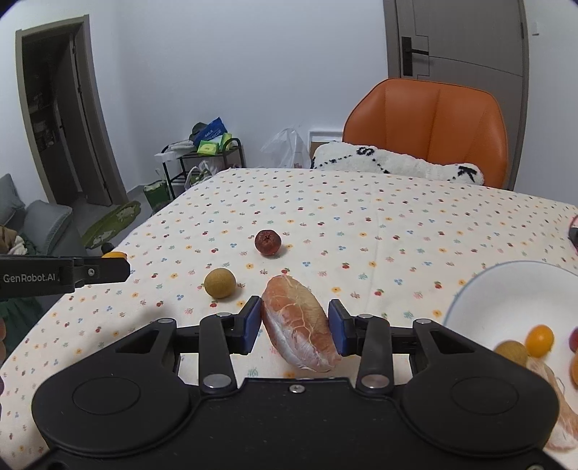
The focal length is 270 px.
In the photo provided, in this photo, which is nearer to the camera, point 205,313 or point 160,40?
point 205,313

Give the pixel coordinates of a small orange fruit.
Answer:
(539,340)

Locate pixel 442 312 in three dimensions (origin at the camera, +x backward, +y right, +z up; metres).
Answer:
(-0.190, 0.117, -0.059)

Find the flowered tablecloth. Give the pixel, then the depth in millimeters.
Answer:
(361, 216), 320 millimeters

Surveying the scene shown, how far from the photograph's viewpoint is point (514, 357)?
0.12 m

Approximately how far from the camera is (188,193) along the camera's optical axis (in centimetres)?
43.4

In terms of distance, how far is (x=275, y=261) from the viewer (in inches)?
10.47

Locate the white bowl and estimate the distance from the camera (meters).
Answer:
(506, 293), 0.161 meters

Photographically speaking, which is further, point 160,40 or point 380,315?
point 160,40

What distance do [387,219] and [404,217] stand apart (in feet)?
0.08

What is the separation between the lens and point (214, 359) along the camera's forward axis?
0.07 m

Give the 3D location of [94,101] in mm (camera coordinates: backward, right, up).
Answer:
(-1717, -1877, 1278)

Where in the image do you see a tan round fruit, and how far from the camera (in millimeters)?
(219, 283), 220 millimeters

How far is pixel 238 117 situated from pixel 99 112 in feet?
4.85

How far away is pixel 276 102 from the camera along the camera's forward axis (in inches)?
62.41

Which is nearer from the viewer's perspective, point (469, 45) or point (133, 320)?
point (133, 320)

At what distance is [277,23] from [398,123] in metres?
1.22

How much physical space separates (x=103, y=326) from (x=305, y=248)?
0.22m

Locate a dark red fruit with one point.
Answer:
(267, 242)

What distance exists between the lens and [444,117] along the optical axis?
23.59 inches

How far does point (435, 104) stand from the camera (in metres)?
0.61

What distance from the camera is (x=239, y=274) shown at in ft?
0.83

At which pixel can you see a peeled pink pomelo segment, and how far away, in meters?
[299, 321], 0.118 meters
